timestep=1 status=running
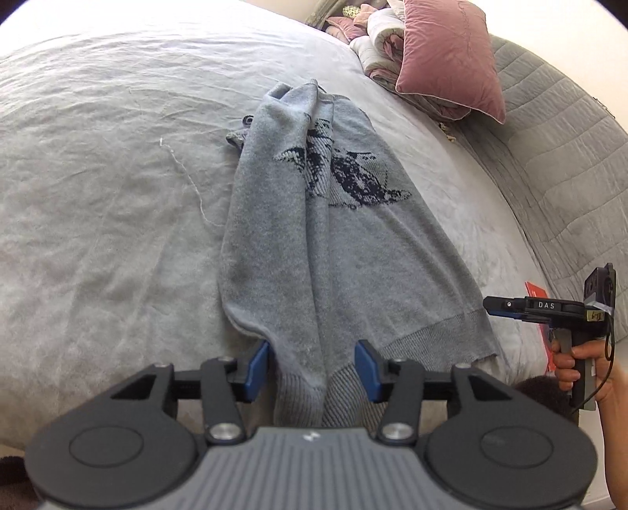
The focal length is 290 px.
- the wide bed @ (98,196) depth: 6.9 in
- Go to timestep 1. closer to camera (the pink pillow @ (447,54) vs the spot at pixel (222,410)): the spot at pixel (222,410)
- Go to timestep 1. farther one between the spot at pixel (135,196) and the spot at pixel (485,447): the spot at pixel (135,196)
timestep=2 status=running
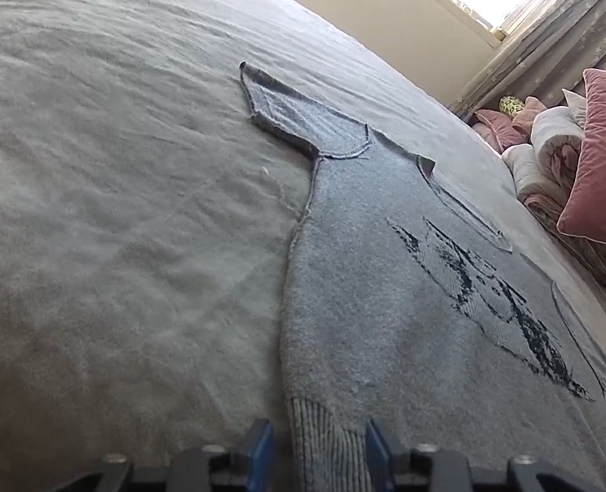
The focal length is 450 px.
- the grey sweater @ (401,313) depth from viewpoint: 10.7 in
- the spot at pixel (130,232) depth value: 7.5 in
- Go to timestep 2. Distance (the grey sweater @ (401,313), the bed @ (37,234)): 8.1 in
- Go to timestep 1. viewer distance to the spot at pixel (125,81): 9.8 in
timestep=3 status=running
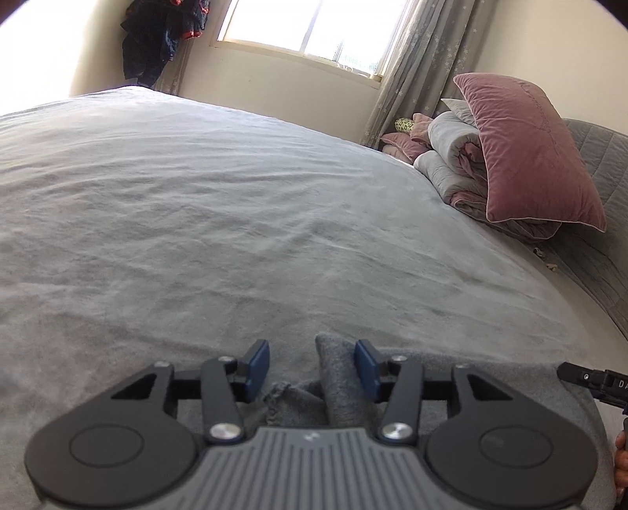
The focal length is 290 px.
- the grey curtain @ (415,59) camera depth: 62.7 in
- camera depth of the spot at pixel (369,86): 73.7 in
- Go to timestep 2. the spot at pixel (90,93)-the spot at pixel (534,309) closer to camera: the spot at pixel (90,93)
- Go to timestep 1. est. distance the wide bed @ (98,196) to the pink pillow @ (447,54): 40.5 in
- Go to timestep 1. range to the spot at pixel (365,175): 14.8 in
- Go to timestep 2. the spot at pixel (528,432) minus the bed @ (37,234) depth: 4.3 in
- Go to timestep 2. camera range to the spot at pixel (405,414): 7.8 in
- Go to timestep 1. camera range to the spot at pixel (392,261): 12.3 in
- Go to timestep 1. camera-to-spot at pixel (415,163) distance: 21.6 in
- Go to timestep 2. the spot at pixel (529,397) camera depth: 12.0 in
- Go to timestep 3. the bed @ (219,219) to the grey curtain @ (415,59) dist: 86.0 in
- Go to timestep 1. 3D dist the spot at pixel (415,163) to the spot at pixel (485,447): 23.5 in
